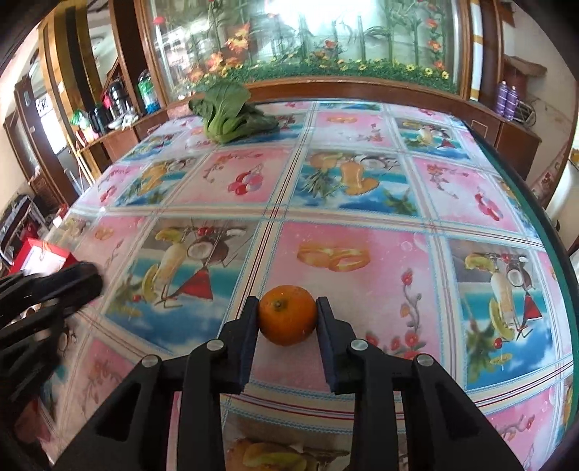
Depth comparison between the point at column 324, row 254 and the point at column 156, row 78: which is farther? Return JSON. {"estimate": "point at column 156, row 78"}
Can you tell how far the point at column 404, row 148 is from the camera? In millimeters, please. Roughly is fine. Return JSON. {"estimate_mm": 264}
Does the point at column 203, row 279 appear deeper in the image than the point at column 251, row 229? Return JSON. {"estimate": false}
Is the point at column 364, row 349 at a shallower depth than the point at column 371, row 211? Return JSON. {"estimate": true}
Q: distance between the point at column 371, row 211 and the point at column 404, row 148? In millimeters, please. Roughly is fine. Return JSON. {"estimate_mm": 162}
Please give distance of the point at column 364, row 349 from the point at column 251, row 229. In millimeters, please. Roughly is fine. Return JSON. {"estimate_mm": 141}
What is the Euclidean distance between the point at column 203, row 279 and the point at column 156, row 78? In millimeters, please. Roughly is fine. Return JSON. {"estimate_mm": 1456}
